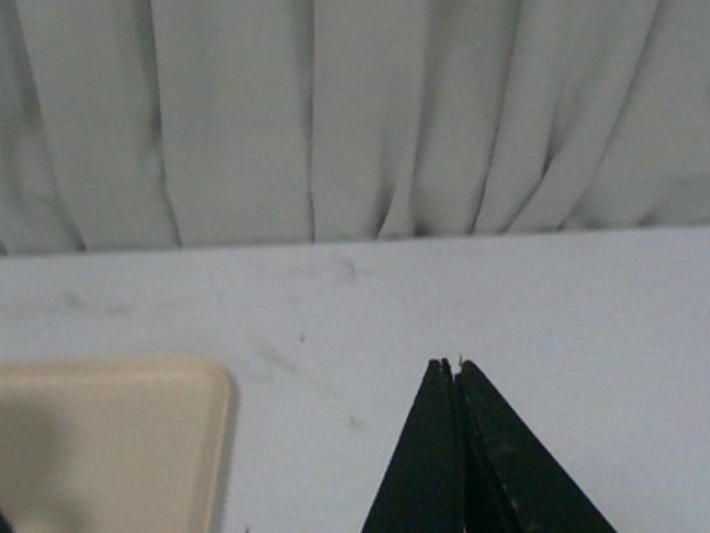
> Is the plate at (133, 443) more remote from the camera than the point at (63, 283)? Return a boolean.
false
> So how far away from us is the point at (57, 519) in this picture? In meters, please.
approx. 0.382 meters
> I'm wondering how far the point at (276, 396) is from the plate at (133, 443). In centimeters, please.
approx. 8.7 centimeters
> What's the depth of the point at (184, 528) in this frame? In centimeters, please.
approx. 37.8 centimeters
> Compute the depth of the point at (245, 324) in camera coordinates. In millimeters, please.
approx. 513 millimeters
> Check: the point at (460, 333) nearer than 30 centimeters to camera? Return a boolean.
false
